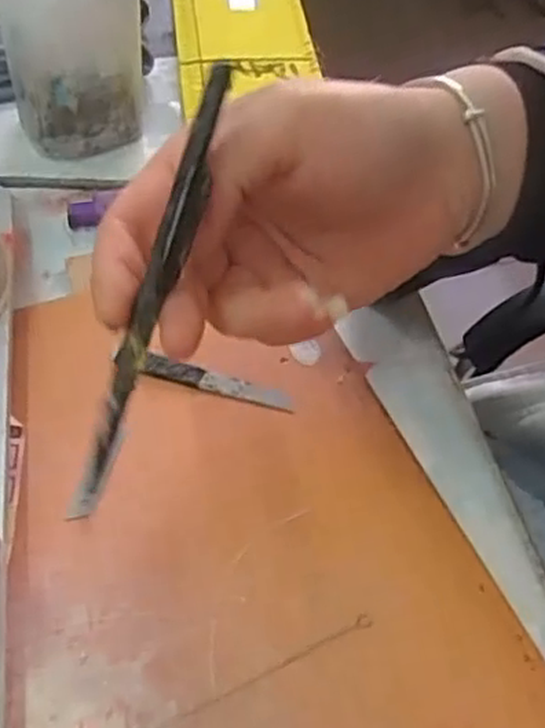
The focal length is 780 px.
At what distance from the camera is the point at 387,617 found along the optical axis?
261 millimetres

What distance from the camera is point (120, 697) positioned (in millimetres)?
240

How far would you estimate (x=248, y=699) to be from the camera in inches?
9.48

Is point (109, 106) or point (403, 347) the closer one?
point (403, 347)

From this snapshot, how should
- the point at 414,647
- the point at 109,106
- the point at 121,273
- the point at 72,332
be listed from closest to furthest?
the point at 121,273
the point at 414,647
the point at 72,332
the point at 109,106

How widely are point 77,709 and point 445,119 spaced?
0.226 m

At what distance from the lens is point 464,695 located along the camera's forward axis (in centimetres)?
24.4

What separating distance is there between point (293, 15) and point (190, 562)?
37.6 centimetres

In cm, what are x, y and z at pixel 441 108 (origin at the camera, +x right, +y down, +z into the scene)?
(5.6, -8.5, 26.7)

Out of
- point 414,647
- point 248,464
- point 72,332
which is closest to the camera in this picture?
point 414,647

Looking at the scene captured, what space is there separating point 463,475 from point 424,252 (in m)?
0.086

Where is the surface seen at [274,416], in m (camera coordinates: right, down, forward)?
(0.001, 0.021, 0.312)

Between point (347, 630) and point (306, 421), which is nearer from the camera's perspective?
point (347, 630)

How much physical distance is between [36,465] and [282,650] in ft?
0.381

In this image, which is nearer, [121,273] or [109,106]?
[121,273]

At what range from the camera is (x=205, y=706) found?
0.238m

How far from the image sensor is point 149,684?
0.243 m

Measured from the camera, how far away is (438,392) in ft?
1.066

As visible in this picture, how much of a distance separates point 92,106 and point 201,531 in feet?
0.778

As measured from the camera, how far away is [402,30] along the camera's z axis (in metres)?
2.102

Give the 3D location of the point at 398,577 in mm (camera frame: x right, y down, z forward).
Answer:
(44, 75, 269)

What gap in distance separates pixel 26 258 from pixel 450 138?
0.203 meters

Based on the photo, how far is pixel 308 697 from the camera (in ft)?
0.794
